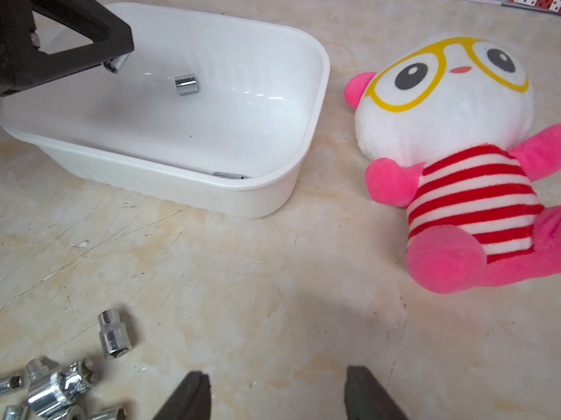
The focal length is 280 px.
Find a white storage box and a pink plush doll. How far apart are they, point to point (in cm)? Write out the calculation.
White storage box: pixel (135, 136), depth ≈ 28.4 cm
Pink plush doll: pixel (444, 110), depth ≈ 18.7 cm
Offset across the image ≈ 25.2 cm
Depth offset = 28.4 − 18.7 = 9.7 cm
Distance = √(offset across the image² + depth offset²) = √(25.2² + 9.7²) = 27.0 cm
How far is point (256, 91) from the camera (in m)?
0.297
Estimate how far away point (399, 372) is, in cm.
19.2
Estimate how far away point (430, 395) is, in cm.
18.6
